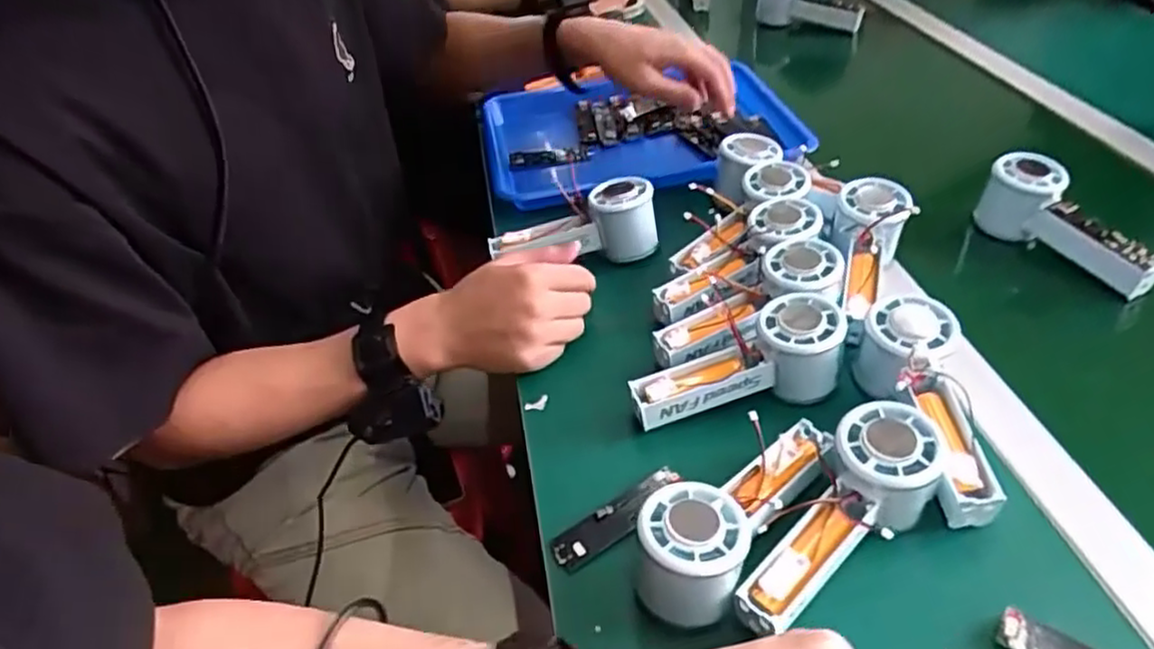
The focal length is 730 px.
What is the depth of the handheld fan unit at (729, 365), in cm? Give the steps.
Edges: (628, 381), (843, 344)
Physical size ≈ 15.3 cm
Size in pixels = √((843 - 628)² + (381 - 344)²) = 218 px
Depth = focal length · physical size / size in pixels = 730 · 15.3 / 218 = 51.2 cm
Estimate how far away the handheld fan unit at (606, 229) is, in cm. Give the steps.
Edges: (488, 240), (656, 226)
Physical size ≈ 15.0 cm
Size in pixels = √((656 - 488)² + (240 - 226)²) = 169 px
Depth = focal length · physical size / size in pixels = 730 · 15.0 / 169 = 64.8 cm
